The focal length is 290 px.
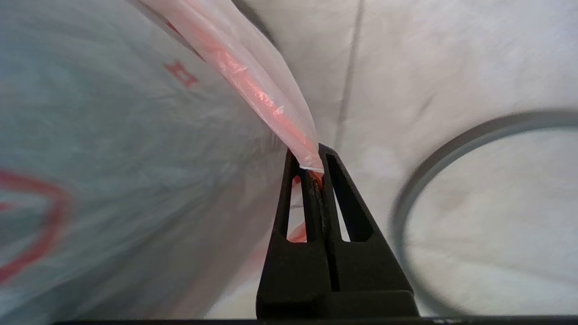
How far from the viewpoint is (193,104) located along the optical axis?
7.50 inches

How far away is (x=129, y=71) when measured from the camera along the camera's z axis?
177mm

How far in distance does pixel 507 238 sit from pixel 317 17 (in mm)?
284

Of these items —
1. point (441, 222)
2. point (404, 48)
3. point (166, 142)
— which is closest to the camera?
point (166, 142)

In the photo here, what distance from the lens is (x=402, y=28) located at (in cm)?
23.6

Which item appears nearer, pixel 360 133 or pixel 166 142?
pixel 166 142

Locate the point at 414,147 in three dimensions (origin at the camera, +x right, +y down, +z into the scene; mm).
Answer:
(119, -15, 273)

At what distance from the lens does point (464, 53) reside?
0.758 feet

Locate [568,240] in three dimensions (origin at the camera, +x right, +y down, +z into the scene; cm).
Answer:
(26.9, 7.5, 27.1)

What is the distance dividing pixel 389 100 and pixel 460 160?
0.294ft

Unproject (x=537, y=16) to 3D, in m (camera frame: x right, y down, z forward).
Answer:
(0.184, -0.108, 0.209)

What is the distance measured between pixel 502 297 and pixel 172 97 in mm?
383

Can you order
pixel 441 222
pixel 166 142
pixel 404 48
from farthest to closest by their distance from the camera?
1. pixel 441 222
2. pixel 404 48
3. pixel 166 142

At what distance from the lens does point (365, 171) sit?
298 millimetres

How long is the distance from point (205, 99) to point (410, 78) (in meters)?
0.174

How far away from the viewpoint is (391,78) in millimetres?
254

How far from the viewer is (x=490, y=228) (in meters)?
0.287

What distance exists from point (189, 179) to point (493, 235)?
29.8 centimetres

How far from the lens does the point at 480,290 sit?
31.3 centimetres

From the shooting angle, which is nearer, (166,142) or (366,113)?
(166,142)

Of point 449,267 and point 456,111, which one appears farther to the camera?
point 449,267

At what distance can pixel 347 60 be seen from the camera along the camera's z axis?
259 millimetres

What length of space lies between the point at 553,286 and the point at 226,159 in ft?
1.156
